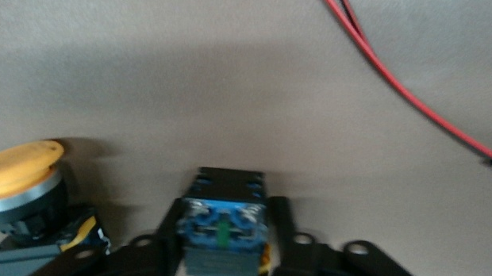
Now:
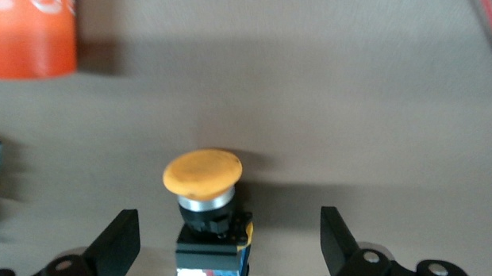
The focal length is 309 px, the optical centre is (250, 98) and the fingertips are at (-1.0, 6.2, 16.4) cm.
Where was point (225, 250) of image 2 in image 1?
[46, 252]
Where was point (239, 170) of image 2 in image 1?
[48, 158]
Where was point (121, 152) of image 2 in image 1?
out of view
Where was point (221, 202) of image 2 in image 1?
[29, 197]
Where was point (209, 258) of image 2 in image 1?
[28, 264]
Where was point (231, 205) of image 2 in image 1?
[48, 198]
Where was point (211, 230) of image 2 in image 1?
[22, 231]
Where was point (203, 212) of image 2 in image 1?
[5, 212]
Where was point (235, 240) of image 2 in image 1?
[57, 239]
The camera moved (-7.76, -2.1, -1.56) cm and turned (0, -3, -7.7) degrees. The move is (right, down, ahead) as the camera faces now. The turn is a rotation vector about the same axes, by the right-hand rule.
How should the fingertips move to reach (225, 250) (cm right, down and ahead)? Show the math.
In image 1: (46, 252)
Lens distortion: small
Corrected for the turn = (46, 252) rotated by (0, 3, 7.7) degrees = (51, 220)
Parallax in x = 51 - 225 = -174 px
Pixels from centre = 51 - 250 = -199 px
Depth = (focal length * move right - pixels from centre * move ahead) / parallax = (309 * (-7.76) - (-199) * (-1.56)) / (-174) = (-2397.84 - 310.44) / (-174) = -2708.28 / (-174) = 15.6 cm
Right of the camera = (x - centre x) * depth / focal length = (225 - 250) * 15.6 / 309 = -1.3 cm
Down from the camera = (y - centre y) * depth / focal length = (250 - 98) * 15.6 / 309 = 7.7 cm
Offset = (right, down, depth) - fingertips = (-1.3, 7.7, 15.6) - (-1.0, 6.2, 16.4) = (-0.3, 1.5, -0.8) cm
Is that point where the fingertips would close? maybe
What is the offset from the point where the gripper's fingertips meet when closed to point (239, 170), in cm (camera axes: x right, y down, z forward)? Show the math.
In image 1: (48, 158)
Lens distortion: small
Corrected for the turn = (48, 158) rotated by (0, 3, 7.7) degrees = (64, 130)
Parallax in x = 64 - 239 = -175 px
Pixels from centre = 64 - 250 = -186 px
Depth = (focal length * move right - pixels from centre * move ahead) / parallax = (309 * (-7.76) - (-186) * (-1.56)) / (-175) = (-2397.84 - 290.16) / (-175) = -2688 / (-175) = 15.4 cm
Right of the camera = (x - centre x) * depth / focal length = (239 - 250) * 15.4 / 309 = -0.5 cm
Down from the camera = (y - centre y) * depth / focal length = (170 - 98) * 15.4 / 309 = 3.6 cm
Offset = (right, down, depth) - fingertips = (-0.5, 3.6, 15.4) - (-1.0, 6.2, 16.4) = (0.5, -2.6, -1.0) cm
Is that point where the fingertips would close? no
